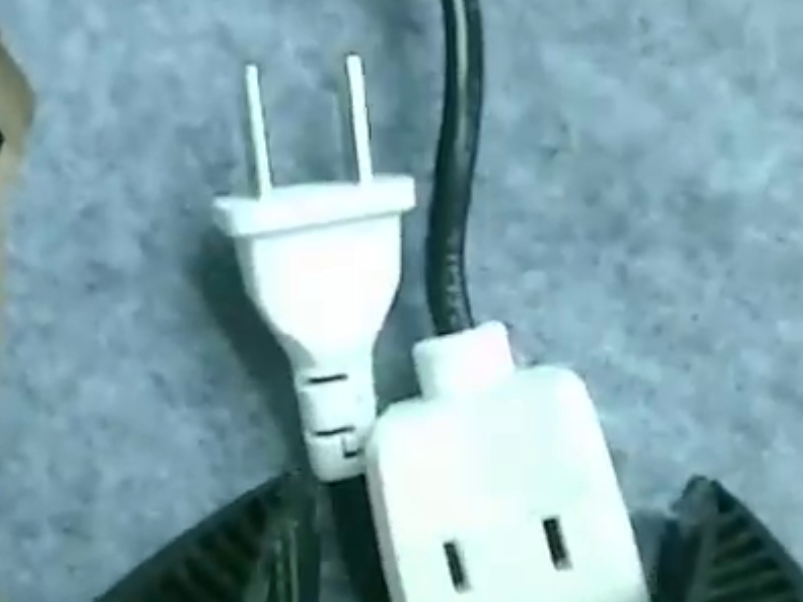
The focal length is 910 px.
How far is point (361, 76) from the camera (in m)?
0.117
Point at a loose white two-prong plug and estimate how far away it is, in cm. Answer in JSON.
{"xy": [315, 246], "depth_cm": 11.3}
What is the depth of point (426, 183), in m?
0.118
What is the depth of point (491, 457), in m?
0.113
